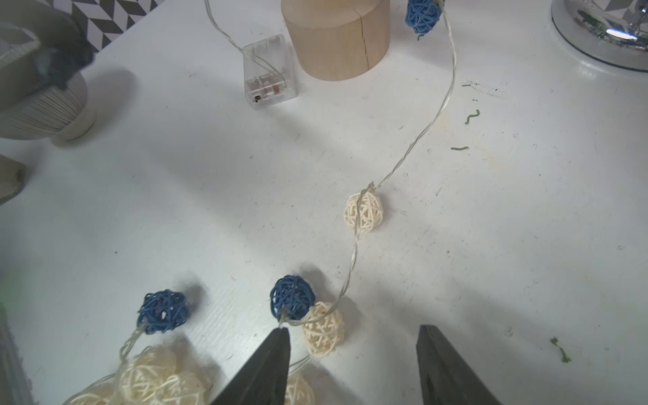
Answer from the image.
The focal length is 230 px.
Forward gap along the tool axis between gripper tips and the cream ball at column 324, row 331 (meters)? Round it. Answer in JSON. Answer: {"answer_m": 0.04}
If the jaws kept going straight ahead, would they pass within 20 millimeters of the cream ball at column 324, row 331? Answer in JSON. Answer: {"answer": false}
